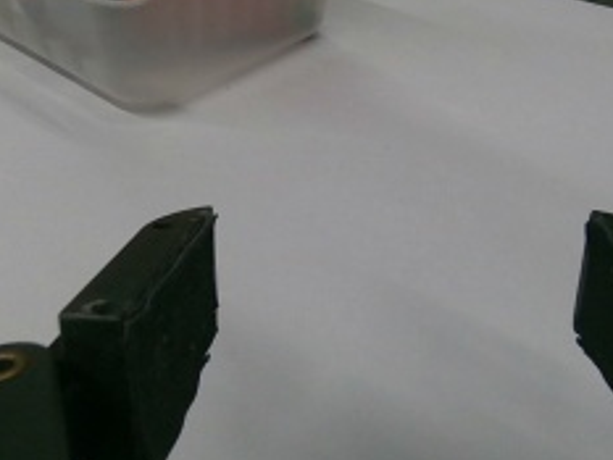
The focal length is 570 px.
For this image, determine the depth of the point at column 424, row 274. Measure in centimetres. 18.2 cm
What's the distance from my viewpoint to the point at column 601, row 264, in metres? 0.091 m
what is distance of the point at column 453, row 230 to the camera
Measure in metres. 0.197 m
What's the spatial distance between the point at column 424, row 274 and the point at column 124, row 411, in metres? 0.128 m
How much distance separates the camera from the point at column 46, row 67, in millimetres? 266 mm
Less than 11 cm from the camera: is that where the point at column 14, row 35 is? no
